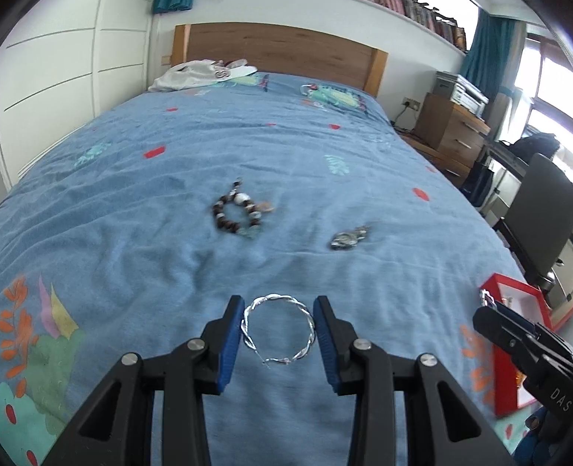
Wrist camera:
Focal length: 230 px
1. Can you see a wooden dresser? Return a boolean.
true
2. How much distance separates the camera from the spot at x=254, y=288? Answer in a sentence.
In camera coordinates, the spot at x=254, y=288 has a depth of 19.8 centimeters.
3. Based on this photo, what's the distance between the wooden headboard at x=283, y=55 and the spot at x=294, y=408? Answer in a sentence. Answer 'skip' if you can't see it.
The direct distance between the wooden headboard at x=283, y=55 and the spot at x=294, y=408 works out to 177.0 centimeters.
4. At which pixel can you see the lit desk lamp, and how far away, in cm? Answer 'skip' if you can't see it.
skip
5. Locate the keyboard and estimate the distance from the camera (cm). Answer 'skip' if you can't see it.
skip
